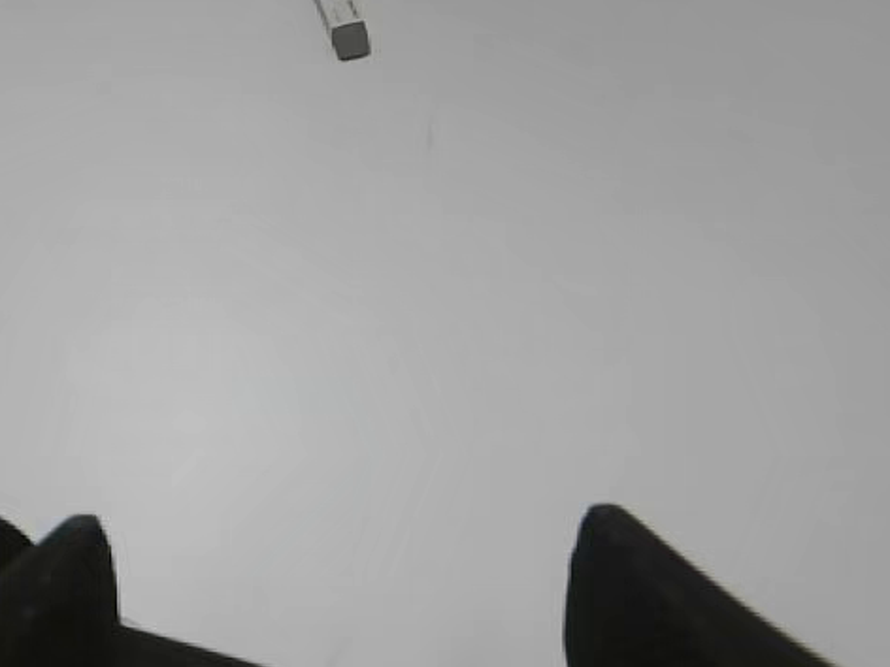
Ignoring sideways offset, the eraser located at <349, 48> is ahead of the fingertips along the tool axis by 34.8 cm.
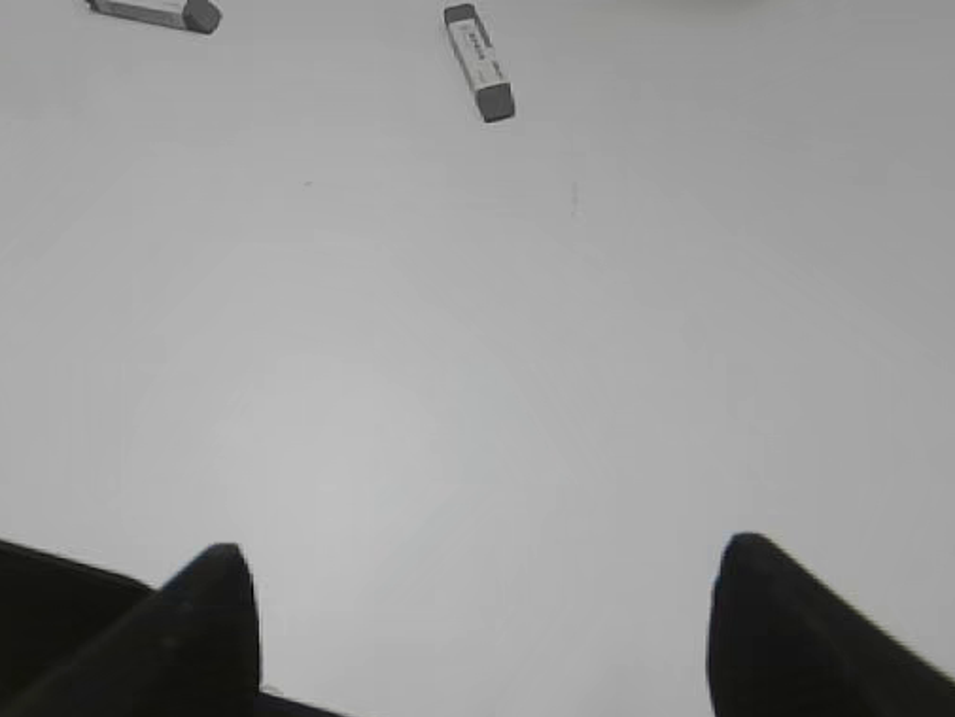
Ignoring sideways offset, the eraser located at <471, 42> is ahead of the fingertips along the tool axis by 36.7 cm.
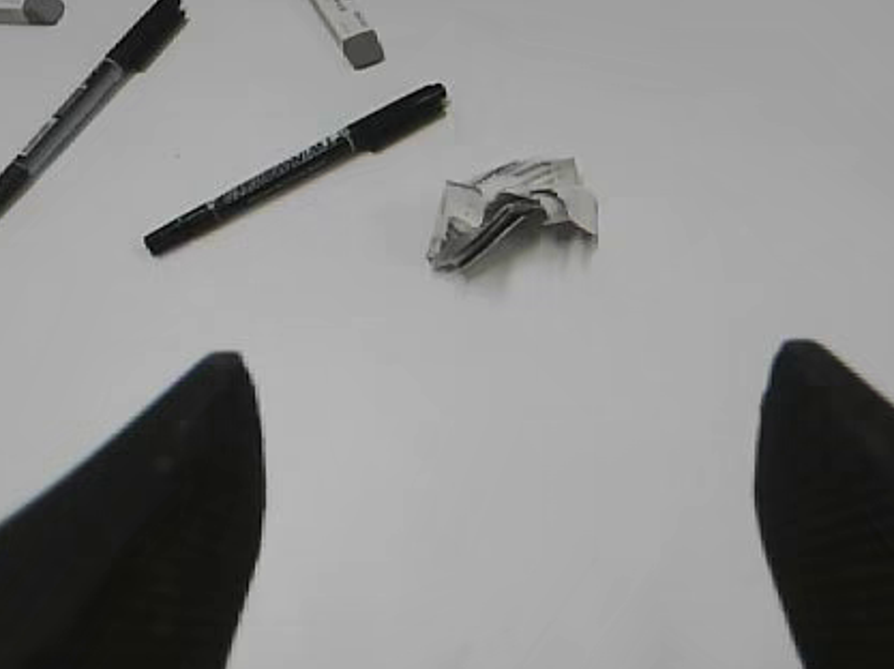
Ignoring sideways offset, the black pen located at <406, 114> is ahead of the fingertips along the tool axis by 32.5 cm.
